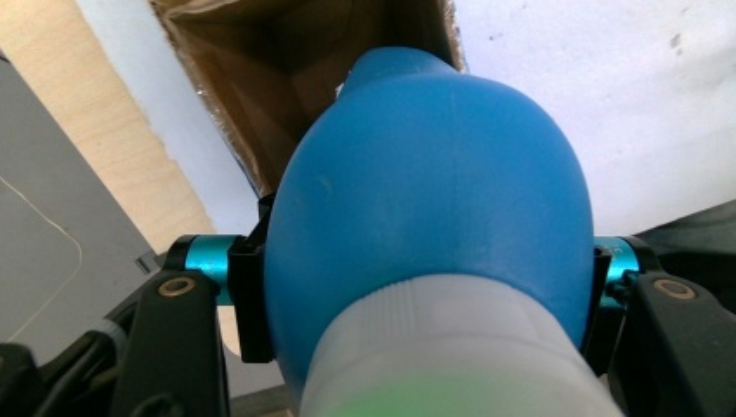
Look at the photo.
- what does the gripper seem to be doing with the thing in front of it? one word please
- grasping
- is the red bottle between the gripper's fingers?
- yes, but it's blue, not red
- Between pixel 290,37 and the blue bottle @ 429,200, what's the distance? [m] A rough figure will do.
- Straight line: 0.26 m.
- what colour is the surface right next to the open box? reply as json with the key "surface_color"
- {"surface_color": "white"}
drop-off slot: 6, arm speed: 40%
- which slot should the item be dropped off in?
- slot 6
